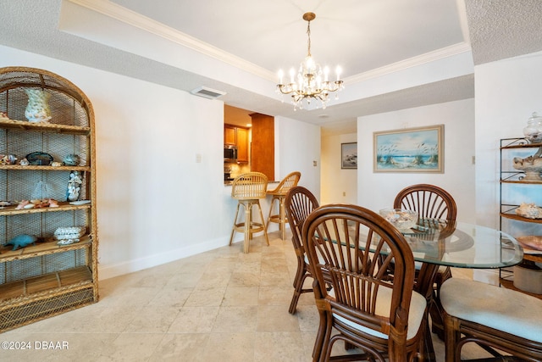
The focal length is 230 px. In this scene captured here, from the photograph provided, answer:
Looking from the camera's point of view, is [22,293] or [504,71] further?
[504,71]

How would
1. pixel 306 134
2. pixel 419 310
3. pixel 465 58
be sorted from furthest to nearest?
1. pixel 306 134
2. pixel 465 58
3. pixel 419 310

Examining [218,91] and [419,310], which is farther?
[218,91]

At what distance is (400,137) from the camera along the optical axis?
3.85m

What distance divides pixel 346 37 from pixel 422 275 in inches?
85.7

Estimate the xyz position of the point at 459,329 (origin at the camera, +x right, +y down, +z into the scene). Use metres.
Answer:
(0.89, 0.70, 1.07)

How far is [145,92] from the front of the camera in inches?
101

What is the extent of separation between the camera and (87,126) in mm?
1896

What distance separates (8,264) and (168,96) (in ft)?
7.00

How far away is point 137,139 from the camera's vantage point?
252 centimetres

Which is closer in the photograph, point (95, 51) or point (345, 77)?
point (95, 51)

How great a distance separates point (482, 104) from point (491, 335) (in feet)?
6.94

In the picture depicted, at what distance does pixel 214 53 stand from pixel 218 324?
2584mm

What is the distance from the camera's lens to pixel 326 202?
6691 mm

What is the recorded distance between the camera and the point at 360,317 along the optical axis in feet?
3.18

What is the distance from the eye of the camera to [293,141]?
4461 mm

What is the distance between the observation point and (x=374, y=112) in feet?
13.0

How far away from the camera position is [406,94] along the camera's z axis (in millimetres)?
3020

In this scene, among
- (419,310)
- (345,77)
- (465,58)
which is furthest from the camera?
(345,77)

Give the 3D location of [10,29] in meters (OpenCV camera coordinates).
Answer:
(-1.89, -1.10, 1.64)

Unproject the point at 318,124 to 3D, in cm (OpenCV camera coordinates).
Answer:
(104, -124, 493)

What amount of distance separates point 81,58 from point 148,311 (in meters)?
2.28

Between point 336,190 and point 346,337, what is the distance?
566 centimetres
